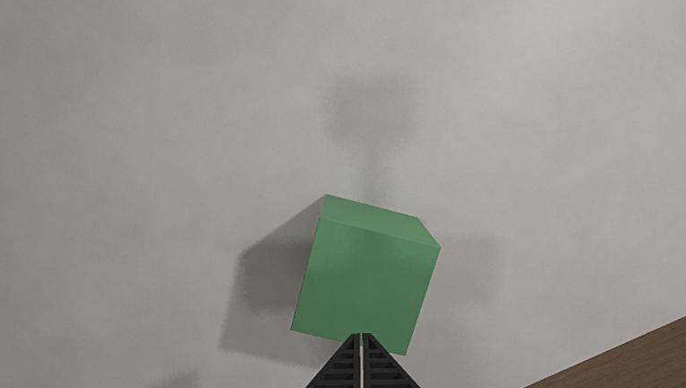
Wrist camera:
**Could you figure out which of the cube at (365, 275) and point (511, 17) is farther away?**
Point (511, 17) is deeper.

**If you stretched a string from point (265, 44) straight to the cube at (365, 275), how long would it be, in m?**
roughly 0.148 m

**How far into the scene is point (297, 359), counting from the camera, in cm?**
Looks like 26.2 cm.

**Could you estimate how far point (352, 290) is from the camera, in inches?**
Roughly 7.3 in.

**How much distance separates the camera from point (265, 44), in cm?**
Around 22.4 cm.

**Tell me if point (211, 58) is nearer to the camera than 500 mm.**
Yes.

